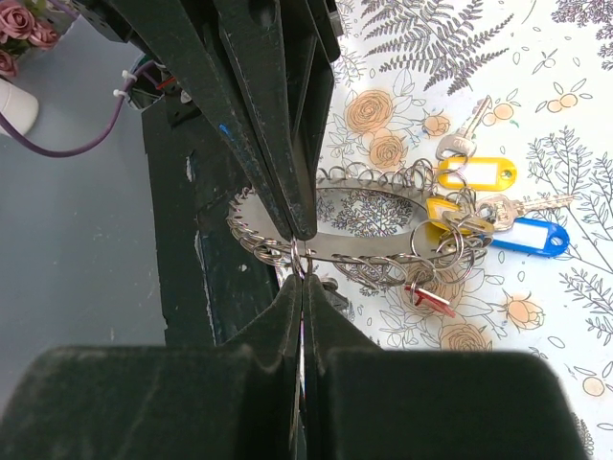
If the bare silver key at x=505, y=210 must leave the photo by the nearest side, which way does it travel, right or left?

right

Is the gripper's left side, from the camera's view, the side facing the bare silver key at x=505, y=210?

no

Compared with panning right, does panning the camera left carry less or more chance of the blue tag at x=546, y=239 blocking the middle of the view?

less

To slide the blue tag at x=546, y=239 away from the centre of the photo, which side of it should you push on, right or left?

left

